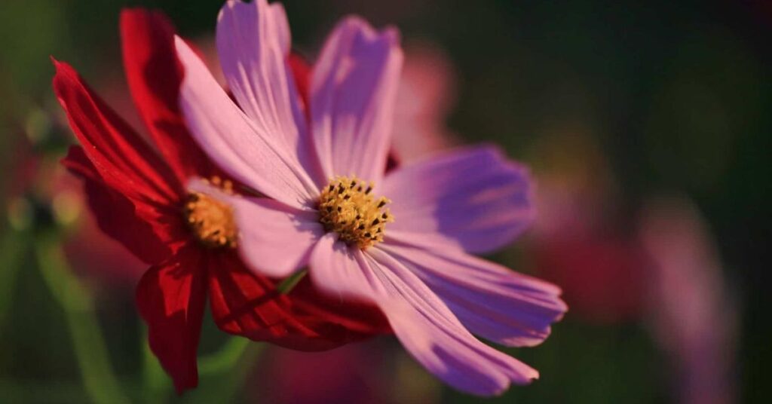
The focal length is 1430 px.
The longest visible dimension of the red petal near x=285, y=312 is 3.1cm.
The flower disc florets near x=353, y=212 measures 1.1cm across.
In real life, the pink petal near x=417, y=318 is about 3.9cm long.
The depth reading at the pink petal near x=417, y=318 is 23.9cm.
